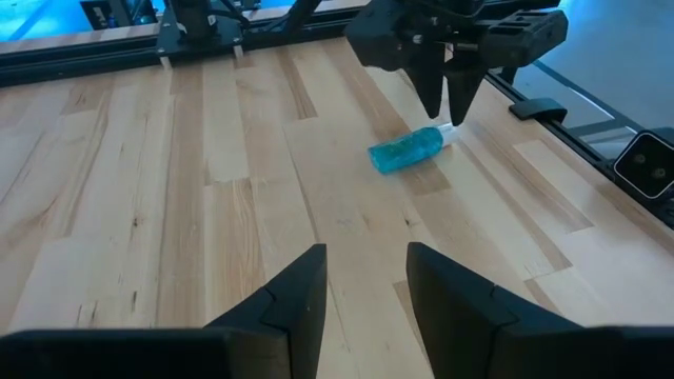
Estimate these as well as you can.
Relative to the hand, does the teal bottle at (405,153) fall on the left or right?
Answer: I'd say right.
